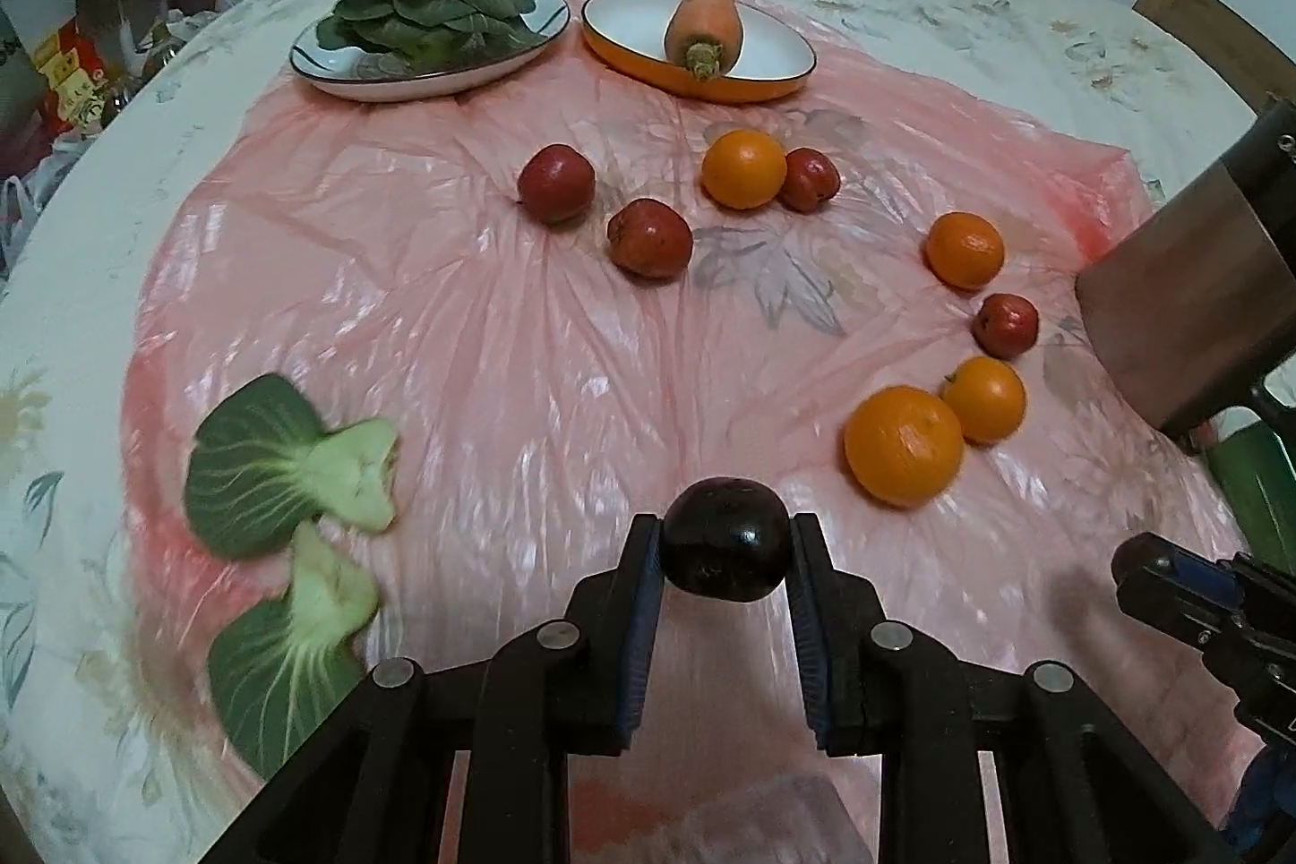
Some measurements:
Determine whether the dark plum located at (726, 538) is narrower than 0.042 metres.
Yes
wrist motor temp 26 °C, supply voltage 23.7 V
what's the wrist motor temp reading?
26 °C
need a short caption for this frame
A gripper holds a dark round fruit above a table of produce.
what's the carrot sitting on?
It's on the white dish with the orange outside.
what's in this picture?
A black two-jaw gripper is over a table covered with pink plastic, with orange and red fruits, green leaves and two dishes of vegetables around it.
